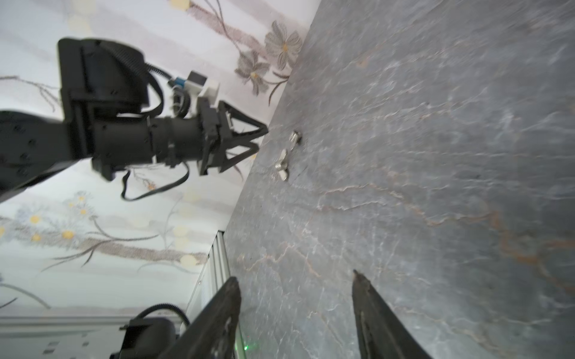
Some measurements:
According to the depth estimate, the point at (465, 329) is 4.8 in from the camera.
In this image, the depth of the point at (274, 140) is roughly 18.6 in.
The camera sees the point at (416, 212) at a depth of 6.5 in.
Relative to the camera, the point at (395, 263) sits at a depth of 6.6 in.
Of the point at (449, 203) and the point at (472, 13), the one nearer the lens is the point at (449, 203).
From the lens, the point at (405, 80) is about 8.5 in away.
